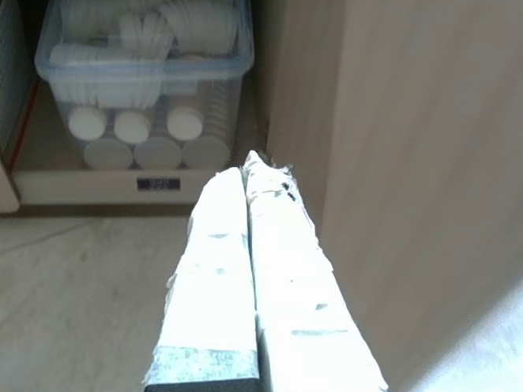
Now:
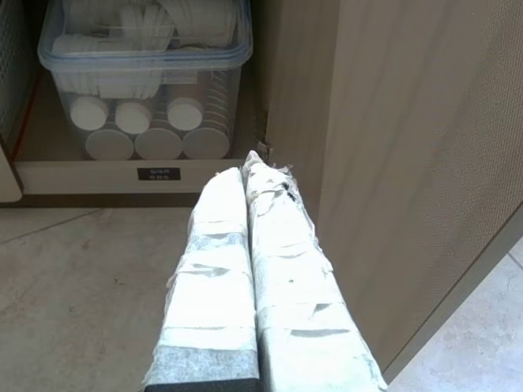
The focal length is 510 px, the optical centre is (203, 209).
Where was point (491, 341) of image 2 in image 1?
[496, 354]
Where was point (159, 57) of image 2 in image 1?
[159, 66]
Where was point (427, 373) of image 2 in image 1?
[431, 386]
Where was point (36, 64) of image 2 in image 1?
[33, 74]
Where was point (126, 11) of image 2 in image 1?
[124, 19]
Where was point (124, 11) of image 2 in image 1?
[123, 19]
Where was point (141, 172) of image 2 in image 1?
[140, 182]
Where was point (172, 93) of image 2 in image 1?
[172, 103]
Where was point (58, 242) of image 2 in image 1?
[56, 253]
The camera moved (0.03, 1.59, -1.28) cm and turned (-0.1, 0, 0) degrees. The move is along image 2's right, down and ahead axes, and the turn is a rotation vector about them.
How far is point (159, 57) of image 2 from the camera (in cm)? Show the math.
Same point in image 1: (159, 66)
Lens distortion: small
Corrected for the turn = (159, 66) rotated by (0.1, 0, 0) degrees = (159, 65)
Disparity in y = 65 - 57 = 8 px, too small to triangulate
Estimated depth ≈ 70.3 cm
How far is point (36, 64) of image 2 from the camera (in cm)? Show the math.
Same point in image 1: (33, 74)
Lens distortion: small
Corrected for the turn = (33, 74) rotated by (0.1, 0, 0) degrees = (33, 73)
Disparity in y = 73 - 64 = 9 px, too small to triangulate
Estimated depth ≈ 102.3 cm
